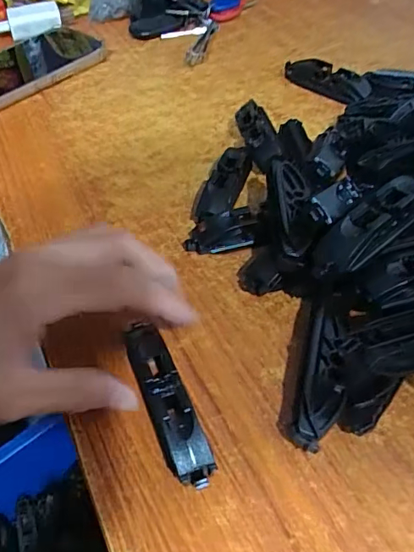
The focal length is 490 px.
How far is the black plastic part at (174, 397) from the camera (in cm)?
21.6
